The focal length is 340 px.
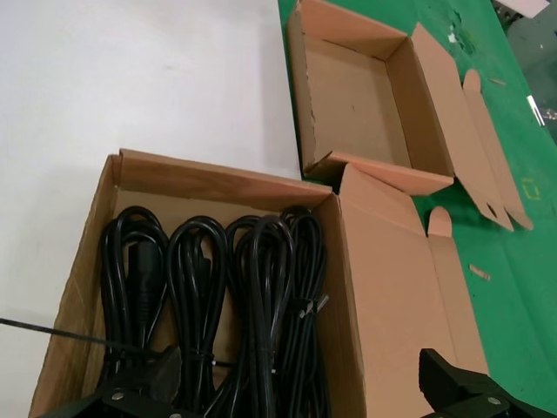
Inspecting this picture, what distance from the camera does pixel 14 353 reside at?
0.697ft

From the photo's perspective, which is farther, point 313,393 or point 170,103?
point 170,103

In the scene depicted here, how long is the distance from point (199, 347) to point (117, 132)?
0.20 m

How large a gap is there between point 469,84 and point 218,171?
21.81 inches

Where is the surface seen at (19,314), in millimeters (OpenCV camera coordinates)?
(-171, 68, 221)

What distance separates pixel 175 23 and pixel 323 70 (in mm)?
195

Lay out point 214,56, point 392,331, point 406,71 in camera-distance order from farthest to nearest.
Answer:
point 406,71 > point 214,56 > point 392,331

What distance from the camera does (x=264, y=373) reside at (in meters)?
0.20

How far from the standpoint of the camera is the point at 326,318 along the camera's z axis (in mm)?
286

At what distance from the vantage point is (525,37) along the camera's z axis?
2.82m

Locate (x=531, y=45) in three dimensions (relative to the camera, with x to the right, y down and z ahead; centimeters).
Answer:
(208.5, -137.6, 280.1)

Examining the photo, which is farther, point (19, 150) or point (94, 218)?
point (19, 150)

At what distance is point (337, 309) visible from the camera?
0.908ft

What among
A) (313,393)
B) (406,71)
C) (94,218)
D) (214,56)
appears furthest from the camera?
(406,71)

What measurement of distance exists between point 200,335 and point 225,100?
24.2 cm

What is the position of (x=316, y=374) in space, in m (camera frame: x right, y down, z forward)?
(0.028, 0.127, 0.264)

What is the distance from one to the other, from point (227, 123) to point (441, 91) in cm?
33.6

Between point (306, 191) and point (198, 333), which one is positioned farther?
point (306, 191)

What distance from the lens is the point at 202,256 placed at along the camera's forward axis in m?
0.26

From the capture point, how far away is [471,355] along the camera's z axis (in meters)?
0.37

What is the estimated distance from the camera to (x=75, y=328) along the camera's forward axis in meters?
0.21

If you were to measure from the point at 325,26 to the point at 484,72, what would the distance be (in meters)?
0.39

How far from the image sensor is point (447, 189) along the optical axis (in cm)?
47.3
